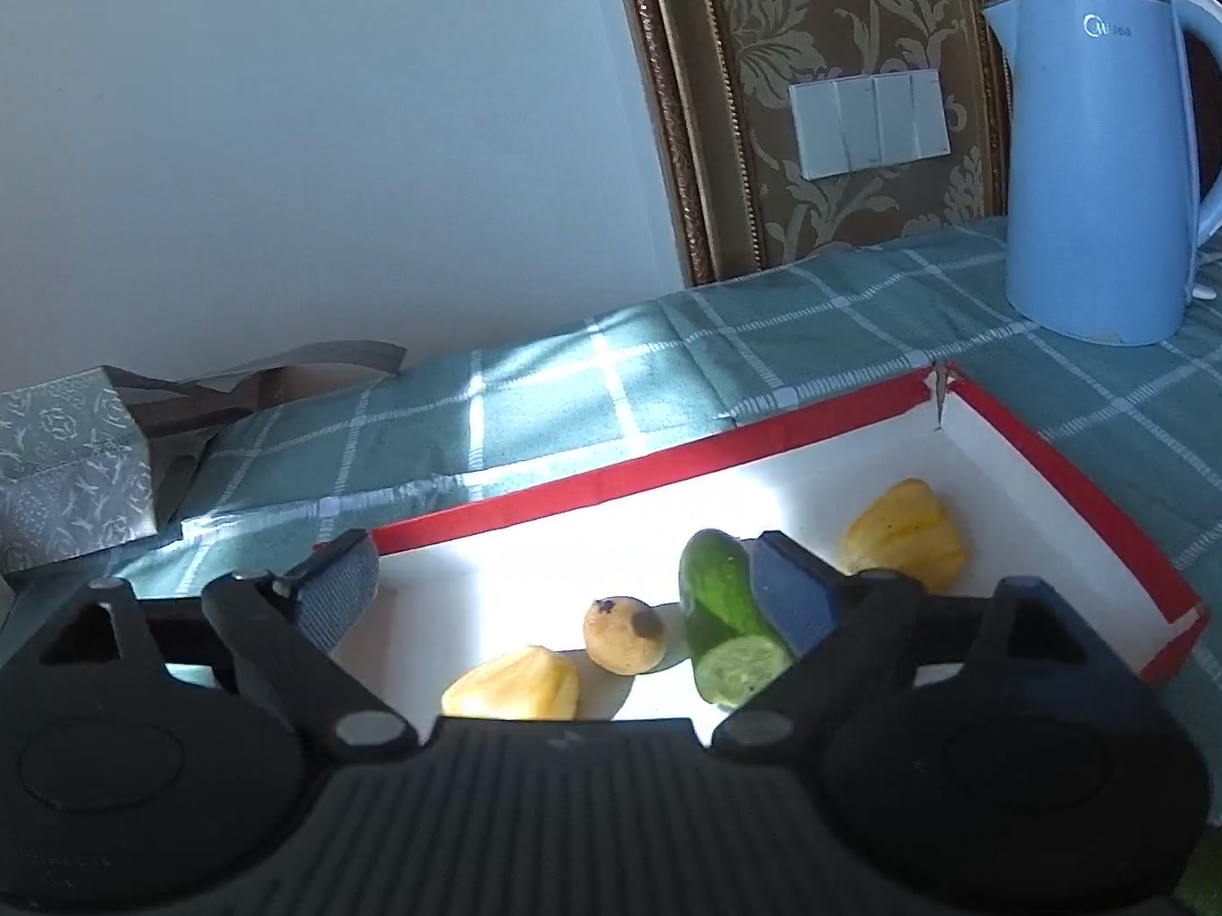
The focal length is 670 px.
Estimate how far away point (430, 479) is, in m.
0.370
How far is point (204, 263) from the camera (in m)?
0.603
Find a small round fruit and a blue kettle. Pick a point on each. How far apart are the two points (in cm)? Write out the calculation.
Small round fruit: pixel (622, 629), depth ≈ 21.8 cm
Blue kettle: pixel (1111, 220), depth ≈ 29.2 cm
Gap across the image ≈ 36.0 cm
Depth gap = 29.2 - 21.8 = 7.4 cm
Total distance = sqrt(gap across the image^2 + depth gap^2) = sqrt(36.0^2 + 7.4^2) = 36.8 cm
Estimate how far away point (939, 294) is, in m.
0.418
